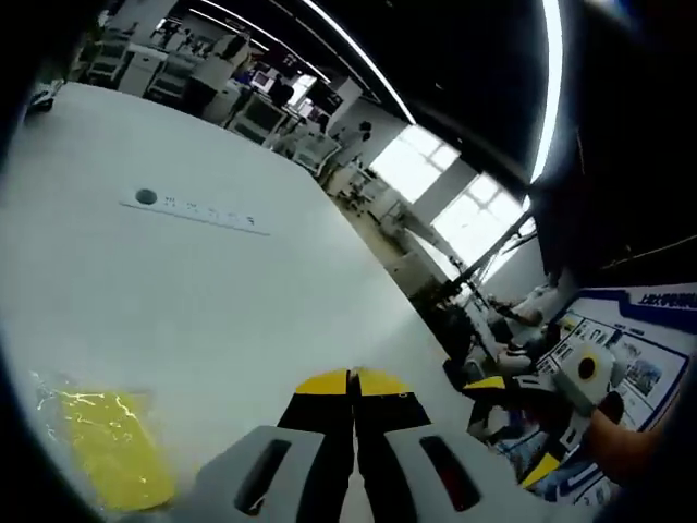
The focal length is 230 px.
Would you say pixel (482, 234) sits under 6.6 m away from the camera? Yes.
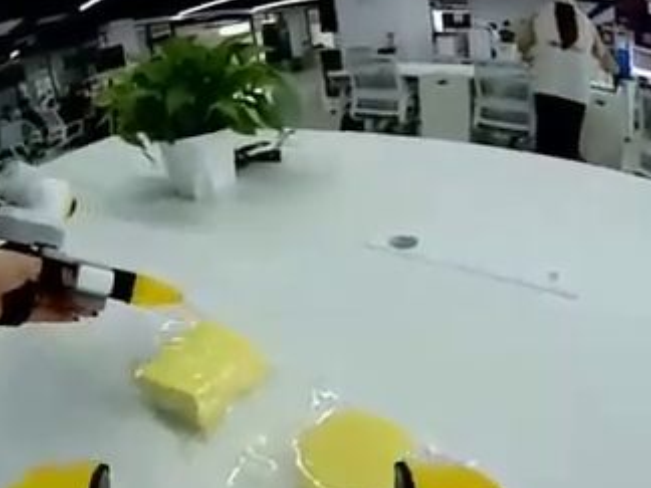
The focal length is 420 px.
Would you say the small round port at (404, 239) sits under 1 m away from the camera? Yes.
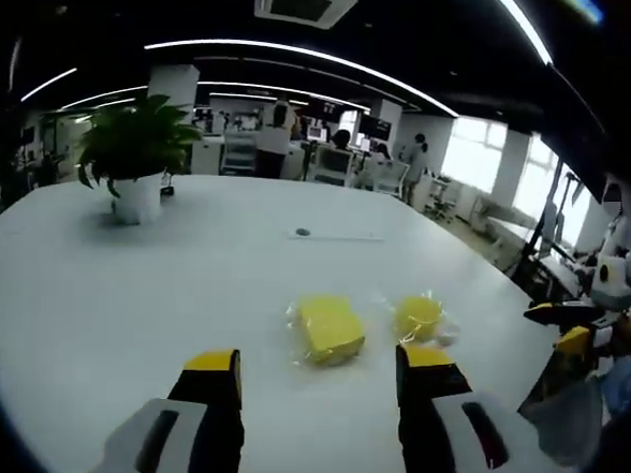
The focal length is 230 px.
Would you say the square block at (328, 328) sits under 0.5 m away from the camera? Yes.
